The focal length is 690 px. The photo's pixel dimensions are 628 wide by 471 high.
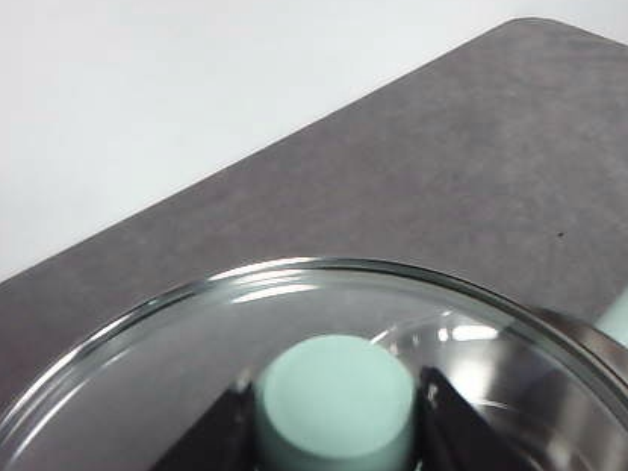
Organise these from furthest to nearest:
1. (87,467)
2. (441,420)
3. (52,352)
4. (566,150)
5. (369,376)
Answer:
(566,150) → (52,352) → (87,467) → (369,376) → (441,420)

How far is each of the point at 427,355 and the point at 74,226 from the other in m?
0.48

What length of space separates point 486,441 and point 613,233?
0.56m

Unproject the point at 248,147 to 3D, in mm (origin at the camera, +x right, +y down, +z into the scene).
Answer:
(-65, -88, 691)

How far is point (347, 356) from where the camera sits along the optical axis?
123 millimetres

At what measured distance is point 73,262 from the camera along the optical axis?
58.6cm

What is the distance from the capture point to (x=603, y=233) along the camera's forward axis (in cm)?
59.5

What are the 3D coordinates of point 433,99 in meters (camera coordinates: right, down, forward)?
(0.134, -0.152, 0.764)

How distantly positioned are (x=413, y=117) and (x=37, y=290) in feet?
1.35

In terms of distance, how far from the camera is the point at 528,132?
2.334 ft

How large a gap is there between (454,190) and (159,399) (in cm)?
50.7

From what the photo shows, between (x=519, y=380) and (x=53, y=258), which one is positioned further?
(x=53, y=258)

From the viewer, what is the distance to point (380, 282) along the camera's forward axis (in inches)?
7.62

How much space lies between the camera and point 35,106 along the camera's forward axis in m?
0.52

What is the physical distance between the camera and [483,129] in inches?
28.27

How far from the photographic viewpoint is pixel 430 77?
2.617ft

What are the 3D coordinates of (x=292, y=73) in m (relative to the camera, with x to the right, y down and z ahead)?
(-0.021, -0.161, 0.682)

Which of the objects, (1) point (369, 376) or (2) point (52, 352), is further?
(2) point (52, 352)

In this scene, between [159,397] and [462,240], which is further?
[462,240]

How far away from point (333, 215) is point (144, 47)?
213 millimetres

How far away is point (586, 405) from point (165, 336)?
10.8 centimetres

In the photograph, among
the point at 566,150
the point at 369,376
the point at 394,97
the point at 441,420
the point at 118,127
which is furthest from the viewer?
the point at 394,97

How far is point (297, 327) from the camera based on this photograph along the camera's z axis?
0.19 m
